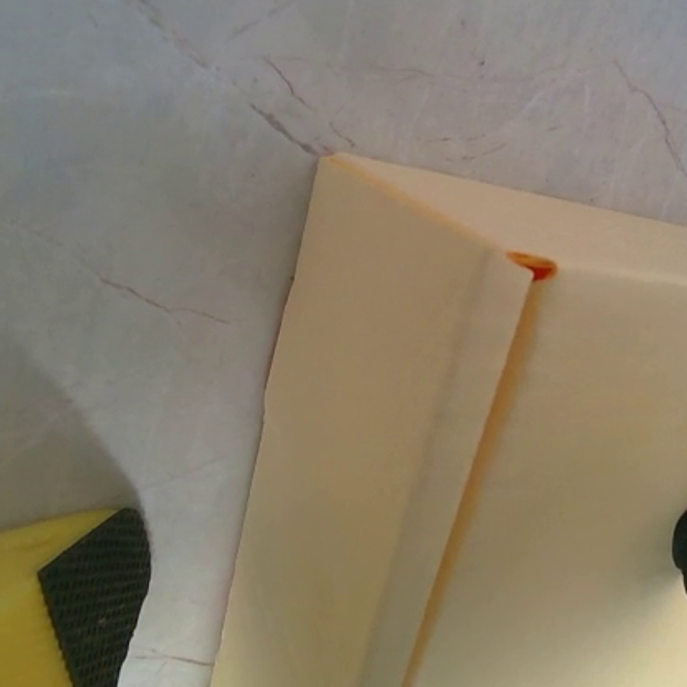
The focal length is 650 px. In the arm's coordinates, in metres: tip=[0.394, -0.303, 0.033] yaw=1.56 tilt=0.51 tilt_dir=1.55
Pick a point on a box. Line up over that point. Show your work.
Box: at (613, 439)
Where the gripper would land: (409, 537)
Offset right in the picture ~ 0.018 m
Offset up in the picture ~ 0.022 m
Picture right, in the arm's axes = (cos(yaw), sin(yaw)) = (cos(1.56), sin(1.56)) = (0.011, 1.000)
Picture up, in the arm's axes = (-sin(yaw), cos(yaw)) = (-1.000, 0.011)
Move = offset right * picture right + offset up * picture up = 0.018 * (0.011, 1.000) + 0.022 * (-1.000, 0.011) = (-0.022, 0.018) m
Goal = tip + move = (0.394, -0.303) + (-0.022, 0.018) = (0.372, -0.285) m
Distance to move = sqrt((-0.022)**2 + 0.018**2) = 0.028 m
Lined up before the move (within 0.02 m)? 0.028 >= 0.02, so no
